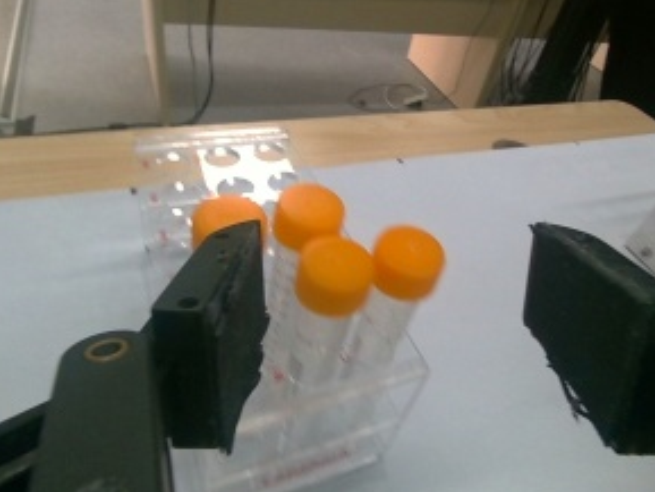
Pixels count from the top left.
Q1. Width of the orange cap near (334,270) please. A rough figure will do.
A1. 2 cm.

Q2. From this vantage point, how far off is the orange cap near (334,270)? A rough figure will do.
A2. 13 cm.

